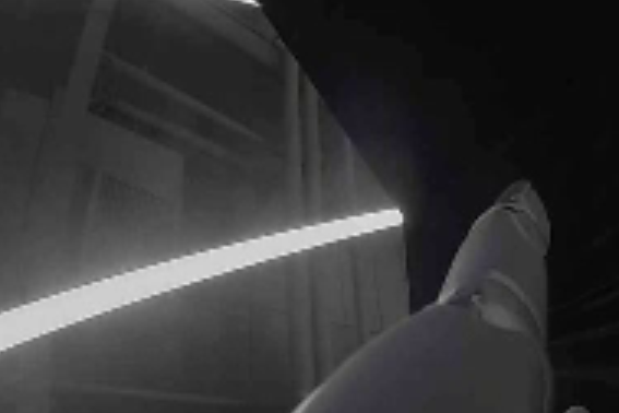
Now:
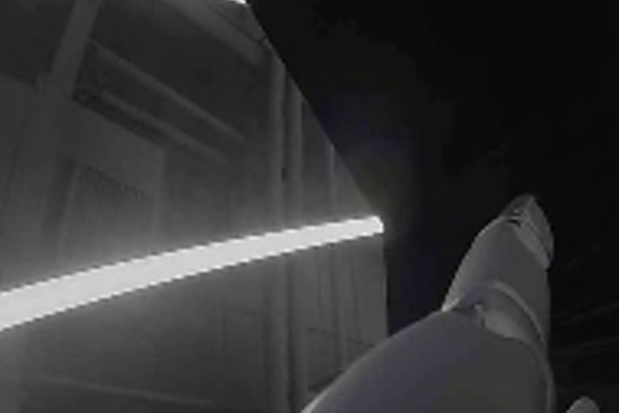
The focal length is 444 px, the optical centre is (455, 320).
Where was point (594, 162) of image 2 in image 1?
[613, 140]
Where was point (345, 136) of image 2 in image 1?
[362, 128]
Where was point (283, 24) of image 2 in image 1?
[294, 22]
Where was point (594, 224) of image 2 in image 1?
[616, 203]
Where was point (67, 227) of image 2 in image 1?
[89, 238]
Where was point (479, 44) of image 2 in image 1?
[493, 27]
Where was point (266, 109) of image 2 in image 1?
[283, 108]
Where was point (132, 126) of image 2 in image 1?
[150, 133]
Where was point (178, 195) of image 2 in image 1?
[198, 198]
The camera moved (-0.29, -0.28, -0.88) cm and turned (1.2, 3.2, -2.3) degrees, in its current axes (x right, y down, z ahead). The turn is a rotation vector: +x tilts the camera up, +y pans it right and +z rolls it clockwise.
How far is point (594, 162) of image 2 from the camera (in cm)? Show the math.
Same point in image 1: (613, 140)
Lens distortion: too large to triangulate
Depth: about 134.0 cm
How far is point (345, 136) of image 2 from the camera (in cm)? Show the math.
Same point in image 1: (362, 128)
Lens distortion: too large to triangulate
Depth: about 171.7 cm
